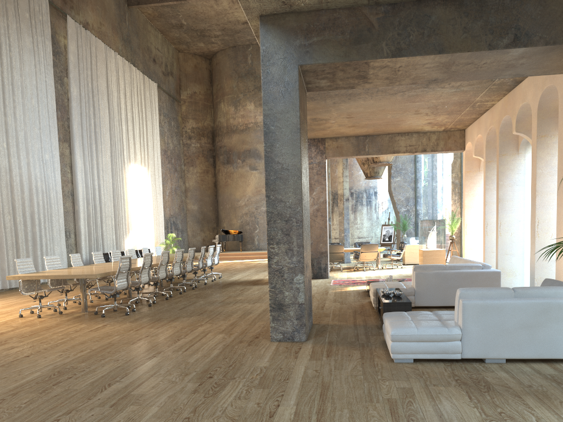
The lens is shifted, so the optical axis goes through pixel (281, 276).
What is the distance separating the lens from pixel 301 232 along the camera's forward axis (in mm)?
5784

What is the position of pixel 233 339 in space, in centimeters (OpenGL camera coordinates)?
(-61, -81, -612)

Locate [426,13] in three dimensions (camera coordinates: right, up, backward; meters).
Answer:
(1.62, 2.92, -5.37)

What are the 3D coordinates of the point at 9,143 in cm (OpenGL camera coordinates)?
(-731, 357, -1300)

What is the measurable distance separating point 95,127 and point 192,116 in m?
10.9

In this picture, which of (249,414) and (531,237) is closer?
(249,414)

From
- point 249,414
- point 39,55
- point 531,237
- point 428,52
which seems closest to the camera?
point 249,414

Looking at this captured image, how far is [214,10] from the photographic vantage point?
2213 centimetres

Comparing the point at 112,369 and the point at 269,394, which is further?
the point at 112,369

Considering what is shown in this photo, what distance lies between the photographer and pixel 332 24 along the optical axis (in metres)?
5.51

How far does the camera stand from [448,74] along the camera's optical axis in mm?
6118

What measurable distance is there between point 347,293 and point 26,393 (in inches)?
276

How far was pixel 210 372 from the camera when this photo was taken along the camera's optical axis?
472cm

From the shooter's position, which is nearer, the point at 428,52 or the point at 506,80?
the point at 428,52

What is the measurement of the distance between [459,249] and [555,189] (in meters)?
9.16

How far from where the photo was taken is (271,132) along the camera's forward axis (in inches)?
225

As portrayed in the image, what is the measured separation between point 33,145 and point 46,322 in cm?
839

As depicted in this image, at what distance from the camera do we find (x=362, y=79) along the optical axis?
245 inches

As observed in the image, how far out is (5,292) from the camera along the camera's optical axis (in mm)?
12623

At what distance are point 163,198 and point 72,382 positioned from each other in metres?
20.8

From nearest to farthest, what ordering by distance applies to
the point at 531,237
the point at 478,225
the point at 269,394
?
the point at 269,394
the point at 531,237
the point at 478,225

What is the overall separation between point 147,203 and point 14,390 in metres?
18.5

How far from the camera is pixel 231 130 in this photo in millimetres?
27090
